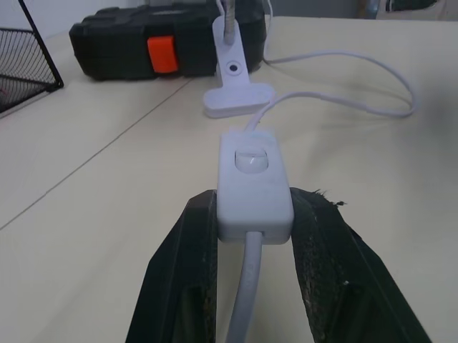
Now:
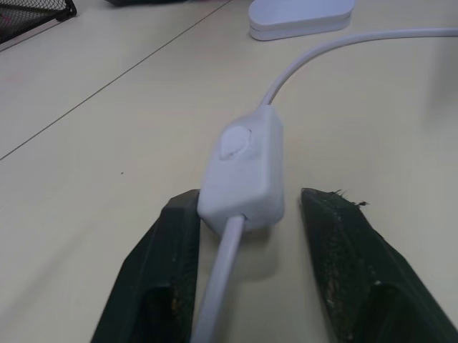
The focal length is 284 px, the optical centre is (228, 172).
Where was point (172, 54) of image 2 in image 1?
[147, 127]
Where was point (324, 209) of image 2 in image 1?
on the gripper
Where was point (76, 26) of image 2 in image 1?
[64, 97]
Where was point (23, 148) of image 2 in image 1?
[39, 203]
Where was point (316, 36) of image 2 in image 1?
[251, 115]
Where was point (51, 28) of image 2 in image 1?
[42, 98]
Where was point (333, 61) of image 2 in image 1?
hidden
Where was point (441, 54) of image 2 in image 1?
[326, 133]
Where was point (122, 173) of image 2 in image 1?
[119, 219]
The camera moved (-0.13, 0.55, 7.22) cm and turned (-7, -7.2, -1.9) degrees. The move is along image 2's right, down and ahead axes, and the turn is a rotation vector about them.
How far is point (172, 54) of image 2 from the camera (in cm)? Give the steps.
Same point in image 1: (147, 127)
Lens distortion: small
Corrected for the turn = (147, 127) rotated by (7, 7.2, 1.9) degrees = (185, 90)
Disparity in y = 90 - 54 = 36 px
Pixels from centre = 90 - 172 = -82 px
Depth = (focal length * move down - pixels from centre * move ahead) / disparity = (284 * 0.55 - (-82) * 7.22) / 36 = (156.2 - (-592.04)) / 36 = 748.24 / 36 = 20.8 cm
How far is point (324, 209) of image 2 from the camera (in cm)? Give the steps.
Same point in image 1: it moves with the camera, so can't triangulate
Estimated depth ≈ 8.9 cm
